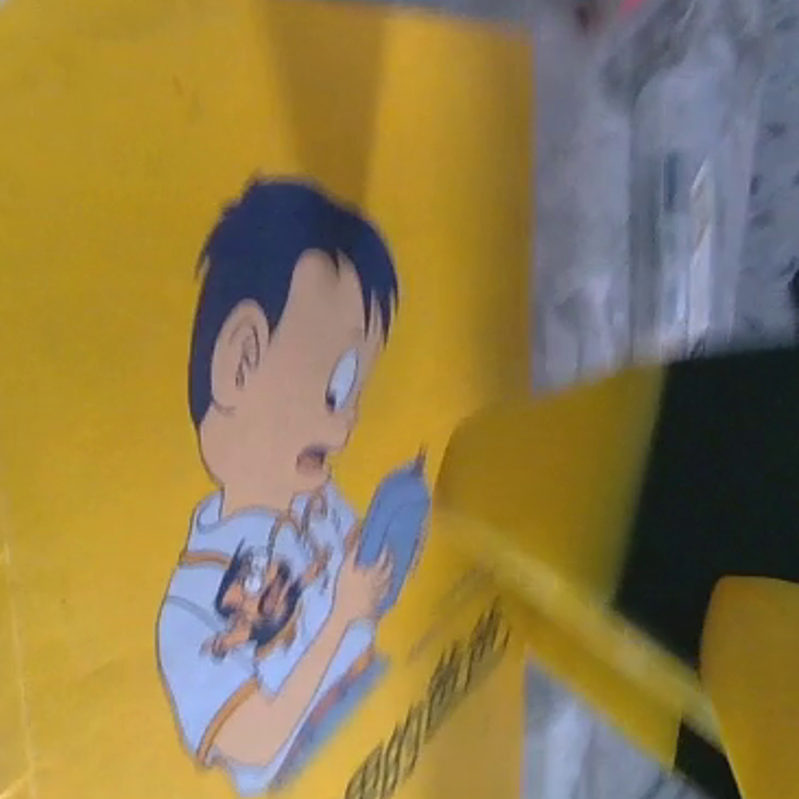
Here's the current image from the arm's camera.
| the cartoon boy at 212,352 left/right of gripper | Left. |
